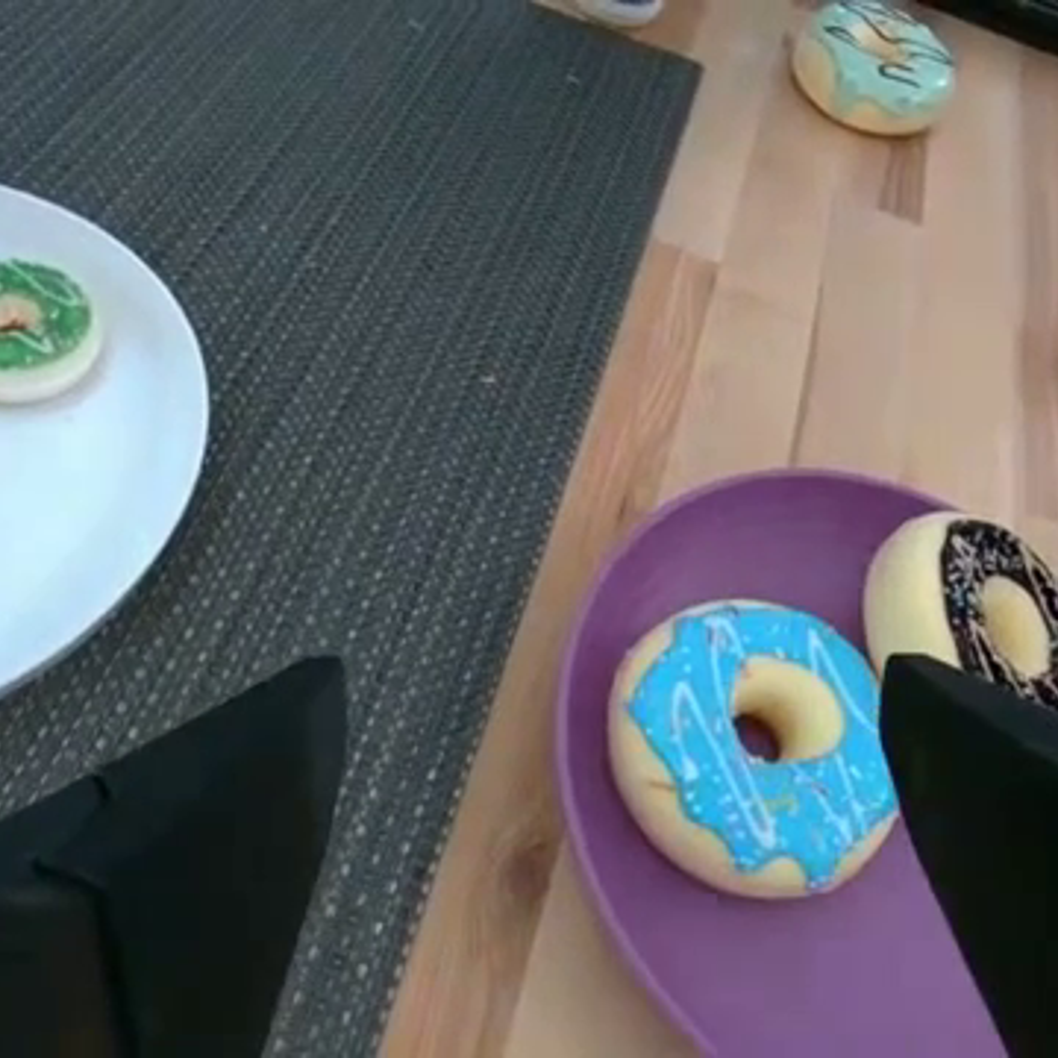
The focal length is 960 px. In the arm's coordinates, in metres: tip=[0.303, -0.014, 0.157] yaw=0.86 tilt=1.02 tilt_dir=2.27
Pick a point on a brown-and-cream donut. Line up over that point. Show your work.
Brown-and-cream donut: pixel (977, 615)
Where the gripper would land: (425, 997)
Offset right in the image: about 0.142 m
Offset up in the image: about 0.094 m
Image right, in the arm's axes = (cos(yaw), sin(yaw)) = (cos(0.86), sin(0.86)) = (0.652, 0.758)
Image up, in the arm's axes = (-sin(yaw), cos(yaw)) = (-0.758, 0.652)
Move = offset right * image right + offset up * image up = 0.142 * (0.652, 0.758) + 0.094 * (-0.758, 0.652) = (0.021, 0.169) m
Target = tip + move = (0.303, -0.014) + (0.021, 0.169) = (0.324, 0.155) m
Length of the move = sqrt(0.021^2 + 0.169^2) = 0.170 m
Lined up before the move (within 0.02 m)? 0.170 >= 0.02, so no
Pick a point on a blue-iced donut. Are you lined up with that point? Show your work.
Blue-iced donut: pixel (756, 745)
Where the gripper would land: (425, 997)
Offset right in the image: about 0.086 m
Offset up in the image: about 0.063 m
Image right, in the arm's axes = (cos(yaw), sin(yaw)) = (cos(0.86), sin(0.86)) = (0.652, 0.758)
Image up, in the arm's axes = (-sin(yaw), cos(yaw)) = (-0.758, 0.652)
Move = offset right * image right + offset up * image up = 0.086 * (0.652, 0.758) + 0.063 * (-0.758, 0.652) = (0.008, 0.106) m
Target = tip + move = (0.303, -0.014) + (0.008, 0.106) = (0.311, 0.092) m
Length of the move = sqrt(0.008^2 + 0.106^2) = 0.106 m
Lined up (within 0.02 m)? 0.106 >= 0.02, so no
